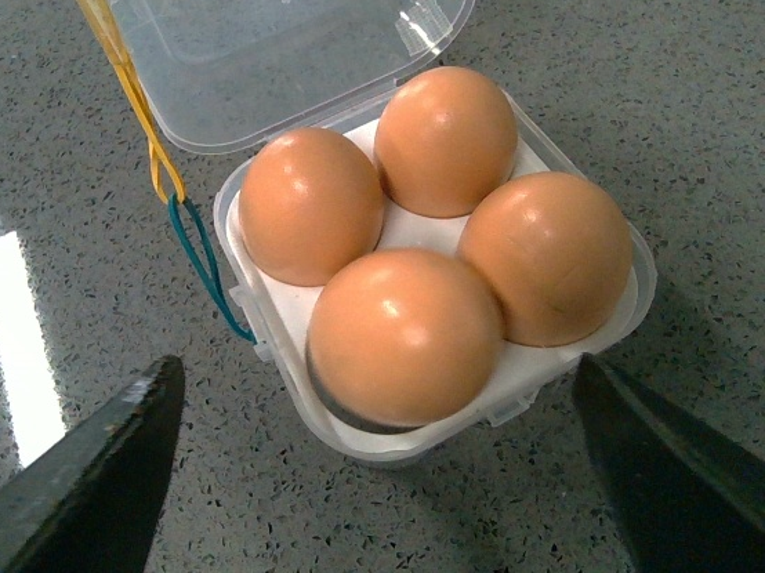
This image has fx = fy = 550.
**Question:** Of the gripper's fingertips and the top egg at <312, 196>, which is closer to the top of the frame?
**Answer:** the top egg at <312, 196>

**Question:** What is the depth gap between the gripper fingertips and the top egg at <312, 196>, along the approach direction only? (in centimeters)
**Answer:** 5

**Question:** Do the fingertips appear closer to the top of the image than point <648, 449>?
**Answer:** yes

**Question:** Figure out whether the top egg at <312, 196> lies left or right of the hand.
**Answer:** left

